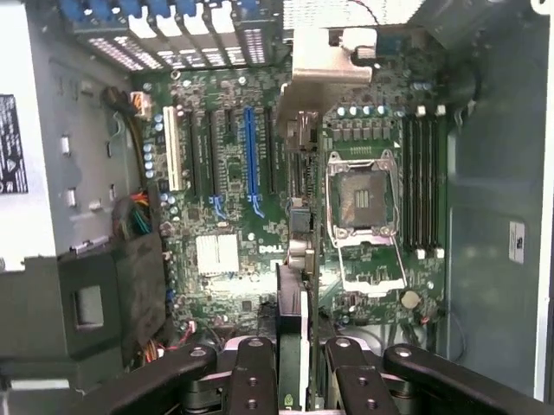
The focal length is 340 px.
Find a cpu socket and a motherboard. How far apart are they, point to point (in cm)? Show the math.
Cpu socket: pixel (360, 186), depth ≈ 36.1 cm
Motherboard: pixel (218, 159), depth ≈ 36.2 cm
Offset in the image plane ≈ 15.3 cm
Depth offset = 36.2 - 36.1 = 0.1 cm
Distance = √(offset in the image plane² + depth offset²) = √(15.3² + 0.1²) = 15.3 cm
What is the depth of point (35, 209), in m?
0.23
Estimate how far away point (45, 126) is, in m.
0.23
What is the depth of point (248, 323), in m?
0.38
